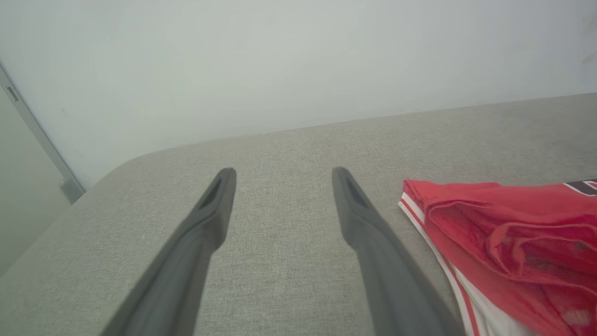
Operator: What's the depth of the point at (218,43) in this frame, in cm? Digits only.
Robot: 54.2
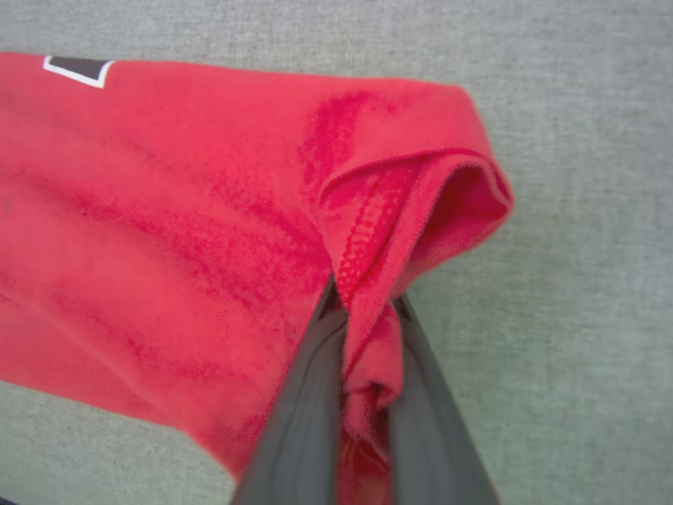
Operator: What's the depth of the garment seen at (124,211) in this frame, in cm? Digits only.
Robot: 13.1
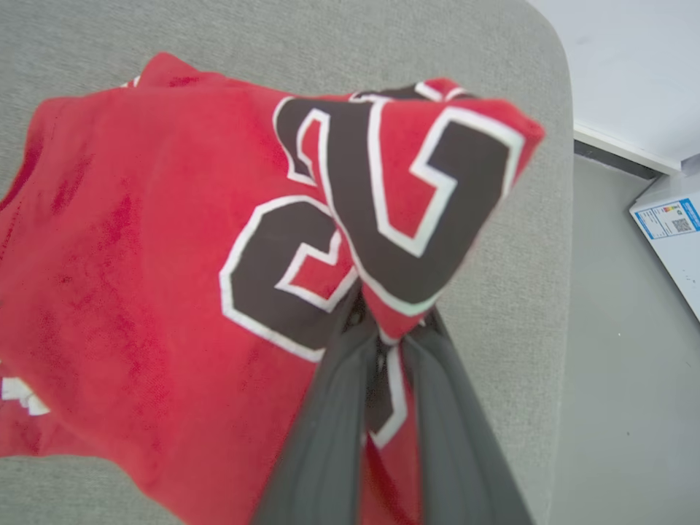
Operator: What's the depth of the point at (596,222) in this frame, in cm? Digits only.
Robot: 71.8
